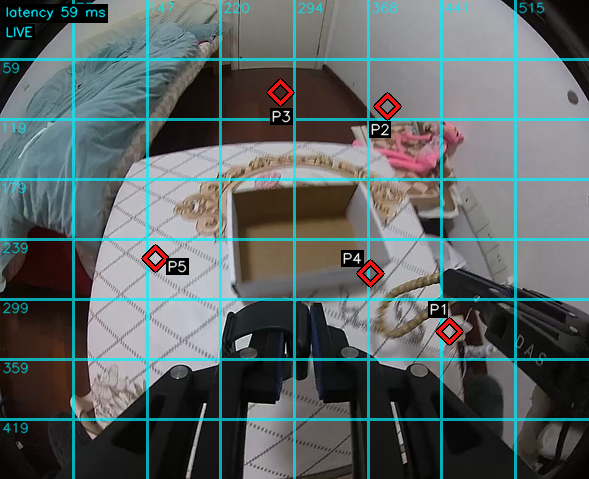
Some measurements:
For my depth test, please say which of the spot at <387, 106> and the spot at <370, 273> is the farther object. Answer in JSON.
{"estimate": "spot at <387, 106>"}
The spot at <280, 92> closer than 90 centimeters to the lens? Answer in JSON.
{"estimate": false}
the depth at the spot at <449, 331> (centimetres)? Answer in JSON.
{"estimate_cm": 28.0}
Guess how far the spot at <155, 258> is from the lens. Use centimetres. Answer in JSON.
{"estimate_cm": 28.6}
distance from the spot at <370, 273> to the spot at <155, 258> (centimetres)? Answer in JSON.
{"estimate_cm": 30.3}
